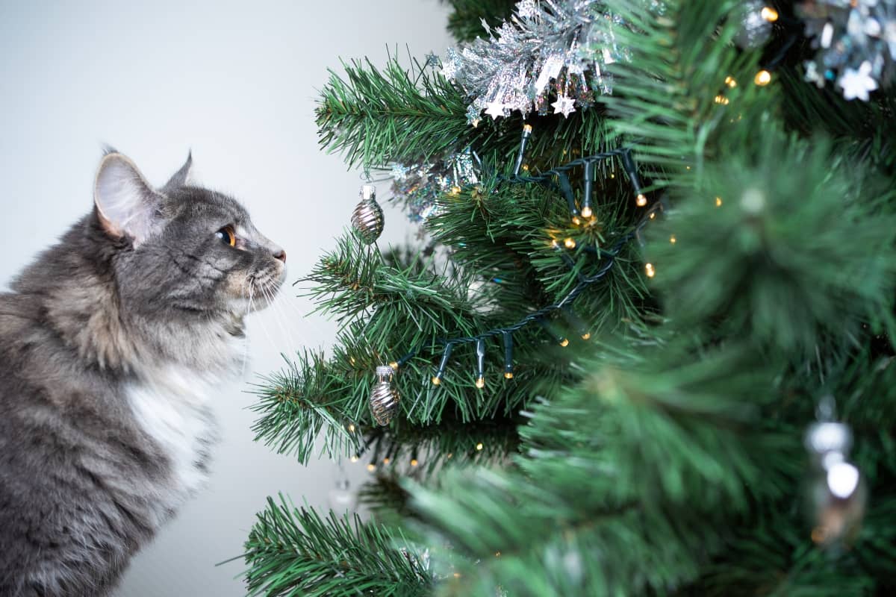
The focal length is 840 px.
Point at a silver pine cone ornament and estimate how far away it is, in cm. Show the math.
Pixel: (367, 216)
Opposite edges: (367, 243), (368, 184)
Size in pixels = sqrt((368 - 367)^2 + (243 - 184)^2) = 59 px
Real size: about 5.2 cm
Depth = focal length * real size / size in pixels = 840 * 5.2 / 59 = 74.0 cm
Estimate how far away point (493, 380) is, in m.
0.77
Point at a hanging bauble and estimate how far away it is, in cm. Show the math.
Pixel: (833, 484)
Opposite edges: (828, 422), (838, 542)
Size in pixels = sqrt((838 - 828)^2 + (542 - 422)^2) = 120 px
Real size: about 5.7 cm
Depth = focal length * real size / size in pixels = 840 * 5.7 / 120 = 39.9 cm
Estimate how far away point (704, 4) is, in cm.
42.8
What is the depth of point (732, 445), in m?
0.39
